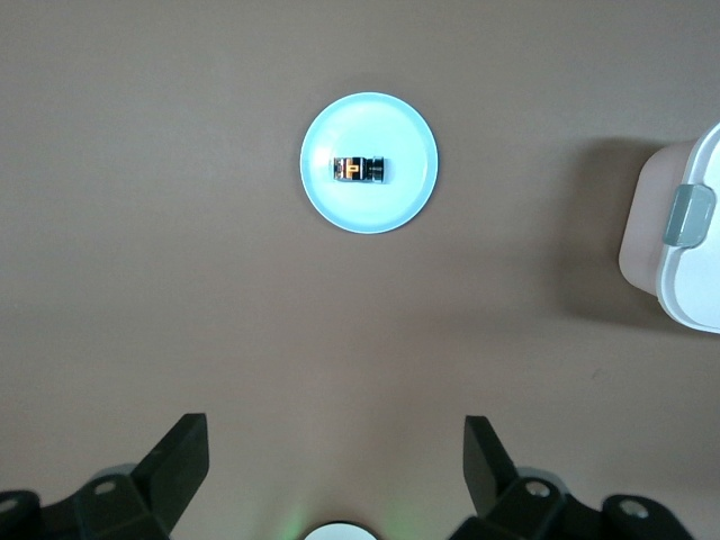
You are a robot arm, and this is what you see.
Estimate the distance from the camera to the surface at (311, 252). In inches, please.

25

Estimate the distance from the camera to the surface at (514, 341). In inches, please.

25

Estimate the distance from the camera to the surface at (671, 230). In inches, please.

18

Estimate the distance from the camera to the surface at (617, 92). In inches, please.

23

